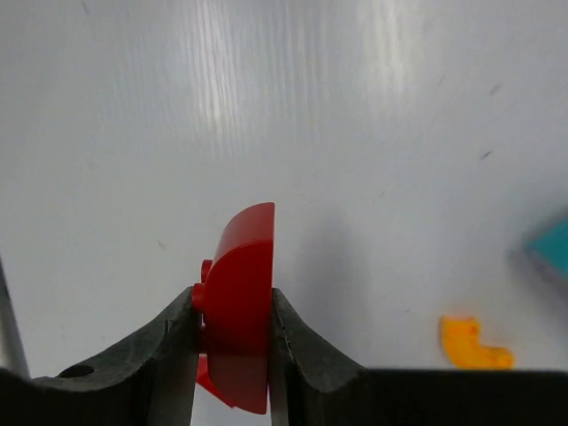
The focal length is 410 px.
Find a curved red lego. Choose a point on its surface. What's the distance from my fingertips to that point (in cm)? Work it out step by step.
Where the fingertips would meet: at (233, 297), depth ≈ 14.9 cm
Curved red lego: at (245, 259), depth ≈ 11.5 cm
Forward = object depth - fingertip depth = 11.5 - 14.9 = -3.4 cm
Right of the fingertips ≈ 0.5 cm
Down from the fingertips ≈ -1.5 cm
Straight-line distance = √(forward² + right² + down²) = √((-3.4)² + 0.5² + (-1.5)²) = 3.7 cm
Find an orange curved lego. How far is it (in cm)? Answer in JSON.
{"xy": [473, 345], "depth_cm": 18.9}
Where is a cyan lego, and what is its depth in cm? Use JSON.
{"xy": [550, 254], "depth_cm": 17.1}
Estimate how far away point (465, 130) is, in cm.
17.3
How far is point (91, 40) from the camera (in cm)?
19.7
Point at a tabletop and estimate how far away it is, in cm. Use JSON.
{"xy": [115, 124], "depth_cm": 20.5}
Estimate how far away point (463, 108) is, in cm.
17.1
